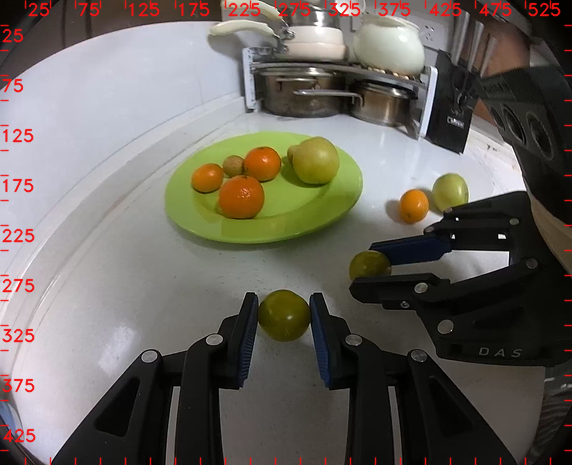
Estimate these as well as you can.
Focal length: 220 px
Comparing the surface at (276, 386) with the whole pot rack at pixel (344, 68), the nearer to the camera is the surface at (276, 386).
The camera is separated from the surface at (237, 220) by 0.19m.
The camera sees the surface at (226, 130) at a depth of 0.38m.
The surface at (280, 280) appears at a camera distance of 0.16m.
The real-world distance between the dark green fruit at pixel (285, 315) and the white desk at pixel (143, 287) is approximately 0.13m.
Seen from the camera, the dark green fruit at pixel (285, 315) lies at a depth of 0.11m.
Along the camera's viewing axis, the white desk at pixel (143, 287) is 0.16m out.
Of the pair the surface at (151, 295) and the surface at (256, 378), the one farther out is the surface at (151, 295).
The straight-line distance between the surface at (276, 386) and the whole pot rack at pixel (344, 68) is 0.48m.
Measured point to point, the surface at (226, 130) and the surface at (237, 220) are 0.29m apart.
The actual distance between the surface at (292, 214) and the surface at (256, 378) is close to 0.13m.
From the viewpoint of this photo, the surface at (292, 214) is 0.19m away.
